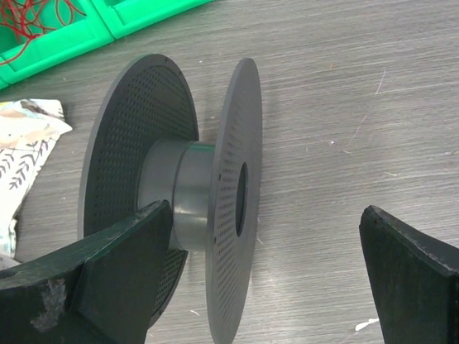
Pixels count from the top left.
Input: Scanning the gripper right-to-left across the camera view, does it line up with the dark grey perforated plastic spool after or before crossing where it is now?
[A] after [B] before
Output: [A]
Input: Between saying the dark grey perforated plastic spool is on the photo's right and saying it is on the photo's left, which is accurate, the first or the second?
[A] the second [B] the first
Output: [A]
